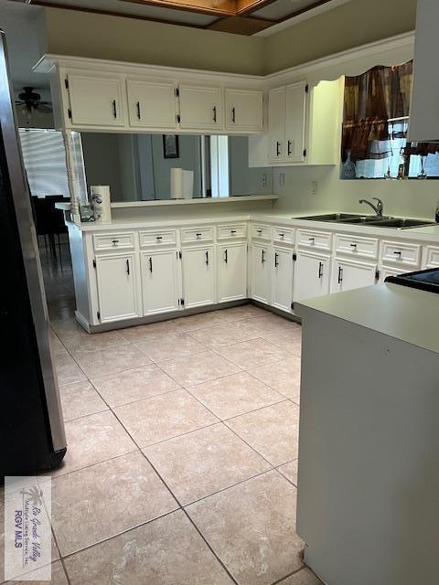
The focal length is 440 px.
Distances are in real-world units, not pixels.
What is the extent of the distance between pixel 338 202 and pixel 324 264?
0.85 metres

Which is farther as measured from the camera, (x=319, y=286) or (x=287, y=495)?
(x=319, y=286)

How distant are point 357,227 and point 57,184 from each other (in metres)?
6.84

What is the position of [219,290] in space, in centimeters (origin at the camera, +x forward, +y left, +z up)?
(421, 0, 2)

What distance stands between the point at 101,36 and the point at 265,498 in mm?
3665

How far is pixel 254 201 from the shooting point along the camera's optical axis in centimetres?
475

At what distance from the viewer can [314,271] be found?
352 centimetres

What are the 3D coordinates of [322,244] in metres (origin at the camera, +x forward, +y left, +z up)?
(3.40, -0.79, 0.37)

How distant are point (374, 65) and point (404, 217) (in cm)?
113

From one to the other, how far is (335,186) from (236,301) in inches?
55.5

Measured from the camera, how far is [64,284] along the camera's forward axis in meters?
5.48

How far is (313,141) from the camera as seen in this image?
151 inches

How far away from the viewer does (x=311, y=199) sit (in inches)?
169

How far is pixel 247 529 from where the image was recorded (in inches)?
65.6

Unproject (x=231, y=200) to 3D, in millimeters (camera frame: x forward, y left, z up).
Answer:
(4598, -128, 951)

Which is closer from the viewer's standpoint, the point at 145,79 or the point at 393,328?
the point at 393,328

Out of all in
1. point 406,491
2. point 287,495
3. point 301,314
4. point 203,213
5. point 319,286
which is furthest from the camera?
point 203,213

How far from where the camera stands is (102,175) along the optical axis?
14.7 feet

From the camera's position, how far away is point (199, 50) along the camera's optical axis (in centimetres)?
410

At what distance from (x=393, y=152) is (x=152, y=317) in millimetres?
2411

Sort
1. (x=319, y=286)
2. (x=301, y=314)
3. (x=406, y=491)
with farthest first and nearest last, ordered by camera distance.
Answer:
1. (x=319, y=286)
2. (x=301, y=314)
3. (x=406, y=491)

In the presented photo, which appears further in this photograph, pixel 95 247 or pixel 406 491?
pixel 95 247

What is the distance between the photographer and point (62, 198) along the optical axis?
724 centimetres
